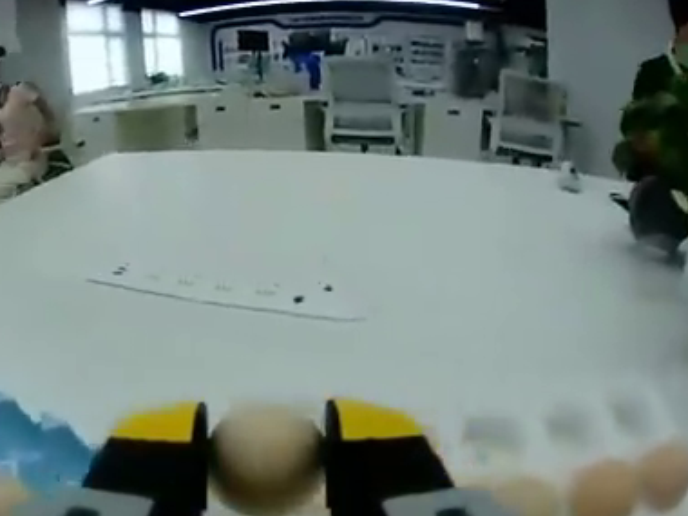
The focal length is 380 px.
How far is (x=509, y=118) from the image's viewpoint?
2.211 meters

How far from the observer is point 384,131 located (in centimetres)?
232.9

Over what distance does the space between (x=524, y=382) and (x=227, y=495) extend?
0.772 feet

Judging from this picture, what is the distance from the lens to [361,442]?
85 millimetres

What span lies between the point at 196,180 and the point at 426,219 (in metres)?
0.428

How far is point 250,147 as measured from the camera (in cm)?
246.2

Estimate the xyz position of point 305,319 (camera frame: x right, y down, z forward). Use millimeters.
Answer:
(-32, 53, 321)

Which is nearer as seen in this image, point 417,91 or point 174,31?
point 417,91

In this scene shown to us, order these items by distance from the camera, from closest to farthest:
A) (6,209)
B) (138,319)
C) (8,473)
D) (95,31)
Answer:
(8,473)
(138,319)
(6,209)
(95,31)

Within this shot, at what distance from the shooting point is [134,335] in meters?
0.281

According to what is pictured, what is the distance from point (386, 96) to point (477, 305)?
2165 millimetres

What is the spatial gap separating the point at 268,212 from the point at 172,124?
3.327m

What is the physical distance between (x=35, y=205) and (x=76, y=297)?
40.9 centimetres

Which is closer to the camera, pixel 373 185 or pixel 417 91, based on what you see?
pixel 373 185

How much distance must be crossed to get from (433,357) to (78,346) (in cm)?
29.0

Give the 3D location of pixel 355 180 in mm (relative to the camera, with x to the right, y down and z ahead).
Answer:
(23, -138, 670)

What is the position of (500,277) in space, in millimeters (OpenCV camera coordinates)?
(170, 24, 388)

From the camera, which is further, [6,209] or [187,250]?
[6,209]

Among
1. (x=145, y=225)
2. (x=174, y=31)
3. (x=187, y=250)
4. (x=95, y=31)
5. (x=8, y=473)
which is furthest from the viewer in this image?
(x=174, y=31)

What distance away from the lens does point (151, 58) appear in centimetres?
495.3

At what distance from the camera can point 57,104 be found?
10.283 feet

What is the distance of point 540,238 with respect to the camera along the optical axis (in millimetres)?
476

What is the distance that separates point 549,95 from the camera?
7.233 feet
